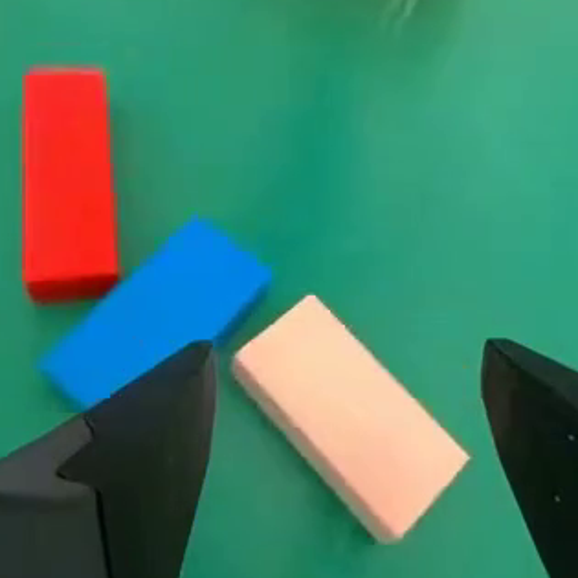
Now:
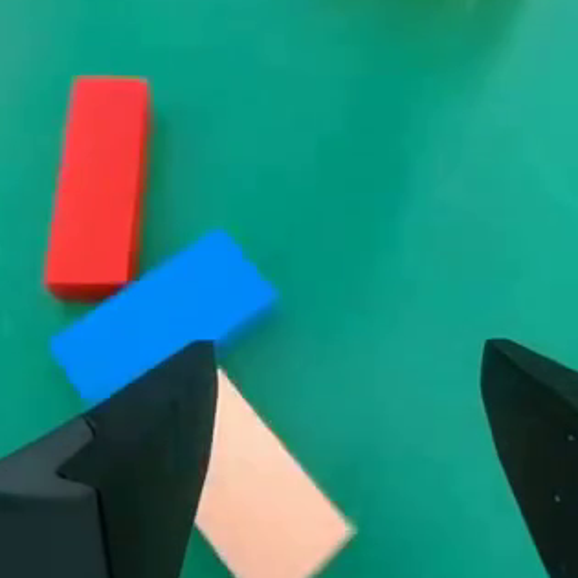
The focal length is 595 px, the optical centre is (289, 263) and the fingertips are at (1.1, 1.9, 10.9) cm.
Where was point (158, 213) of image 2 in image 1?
[129, 204]
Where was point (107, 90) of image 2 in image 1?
[63, 81]
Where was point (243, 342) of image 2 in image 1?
[238, 331]
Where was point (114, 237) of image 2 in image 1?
[97, 228]
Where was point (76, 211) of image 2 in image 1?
[50, 202]
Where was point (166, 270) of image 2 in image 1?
[158, 259]
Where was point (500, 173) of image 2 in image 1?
[453, 158]
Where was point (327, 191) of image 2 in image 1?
[296, 177]
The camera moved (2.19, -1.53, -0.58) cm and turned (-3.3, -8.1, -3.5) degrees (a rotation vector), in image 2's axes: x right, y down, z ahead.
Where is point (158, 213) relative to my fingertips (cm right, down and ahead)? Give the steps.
Match in image 1: (129, 204)
Lens distortion: small
Without the rotation = (129, 204) rotated by (3.3, 8.1, 3.5) degrees = (220, 164)
Parallax in x = 220 - 158 = 62 px
Pixels from centre = 220 - 289 = -69 px
Depth = (focal length × move right - pixels from centre × move ahead) / parallax = (595 × 2.19 - (-69) × (-0.58)) / 62 = (1303.05 - 40.02) / 62 = 1263.03 / 62 = 20.4 cm
Right of the camera = (x - centre x) × depth / focal length = (158 - 289) × 20.4 / 595 = -4.5 cm
Down from the camera = (y - centre y) × depth / focal length = (213 - 263) × 20.4 / 595 = -1.7 cm
From the fingertips = (right, down, depth) - fingertips = (-4.5, -1.7, 20.4) - (1.1, 1.9, 10.9) = (-5.6, -3.6, 9.5) cm
If I closed now, would that point be between the fingertips? no
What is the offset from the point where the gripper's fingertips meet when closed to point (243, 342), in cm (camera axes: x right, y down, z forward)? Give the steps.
Match in image 1: (238, 331)
Lens distortion: small
Without the rotation = (238, 331) rotated by (3.3, 8.1, 3.5) degrees = (319, 296)
Parallax in x = 319 - 243 = 76 px
Pixels from centre = 319 - 289 = 30 px
Depth = (focal length × move right - pixels from centre × move ahead) / parallax = (595 × 2.19 - 30 × (-0.58)) / 76 = (1303.05 - (-17.4)) / 76 = 1320.45 / 76 = 17.4 cm
Right of the camera = (x - centre x) × depth / focal length = (243 - 289) × 17.4 / 595 = -1.3 cm
Down from the camera = (y - centre y) × depth / focal length = (342 - 263) × 17.4 / 595 = 2.3 cm
From the fingertips = (right, down, depth) - fingertips = (-1.3, 2.3, 17.4) - (1.1, 1.9, 10.9) = (-2.4, 0.4, 6.5) cm
If I closed now, would that point be between the fingertips? no
